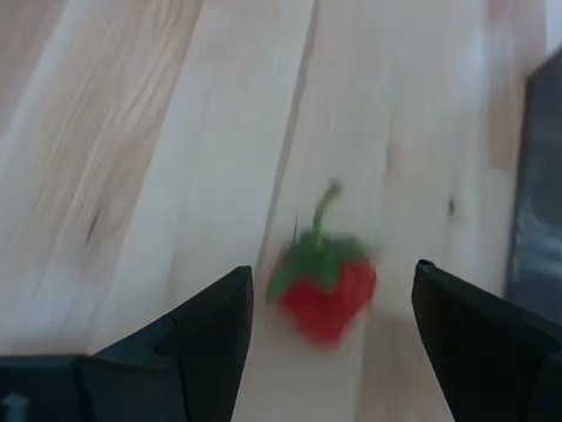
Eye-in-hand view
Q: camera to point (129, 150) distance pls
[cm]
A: 12.9 cm
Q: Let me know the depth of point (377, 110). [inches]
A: 6.3 in
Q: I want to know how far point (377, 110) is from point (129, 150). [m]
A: 0.099 m
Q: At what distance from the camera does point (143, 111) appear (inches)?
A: 5.3 in
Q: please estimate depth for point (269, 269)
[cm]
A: 13.0 cm
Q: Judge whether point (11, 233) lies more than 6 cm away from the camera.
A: yes
